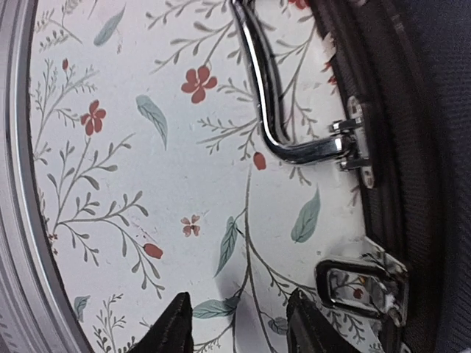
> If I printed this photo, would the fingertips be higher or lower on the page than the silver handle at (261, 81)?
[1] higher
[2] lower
[2]
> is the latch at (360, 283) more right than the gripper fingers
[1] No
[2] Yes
[2]
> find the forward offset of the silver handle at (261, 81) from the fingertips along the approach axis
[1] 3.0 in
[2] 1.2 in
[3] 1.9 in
[3]
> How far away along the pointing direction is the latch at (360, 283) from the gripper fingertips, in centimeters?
1.4 cm
